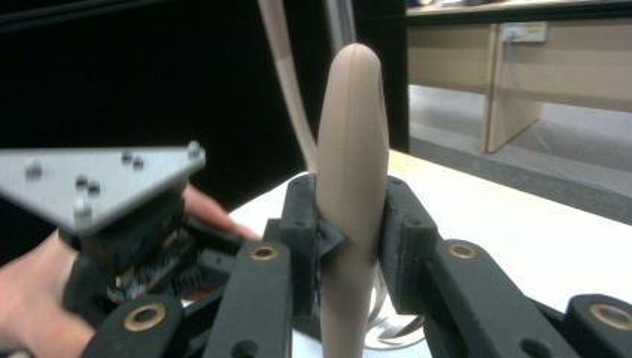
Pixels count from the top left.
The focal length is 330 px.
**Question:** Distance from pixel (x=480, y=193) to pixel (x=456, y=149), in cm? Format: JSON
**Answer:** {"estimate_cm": 148.7}

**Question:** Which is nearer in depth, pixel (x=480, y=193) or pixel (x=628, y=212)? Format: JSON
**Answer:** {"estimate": "pixel (x=480, y=193)"}

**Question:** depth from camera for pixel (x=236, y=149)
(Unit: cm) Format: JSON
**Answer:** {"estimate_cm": 99.7}

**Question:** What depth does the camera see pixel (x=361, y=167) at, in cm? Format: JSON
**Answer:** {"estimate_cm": 8.7}

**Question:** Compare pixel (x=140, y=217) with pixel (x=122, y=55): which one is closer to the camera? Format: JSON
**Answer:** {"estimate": "pixel (x=140, y=217)"}

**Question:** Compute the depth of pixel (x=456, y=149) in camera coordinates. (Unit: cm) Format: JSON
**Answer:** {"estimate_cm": 188.5}

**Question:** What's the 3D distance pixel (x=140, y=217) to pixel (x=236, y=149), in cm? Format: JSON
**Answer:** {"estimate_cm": 85.3}

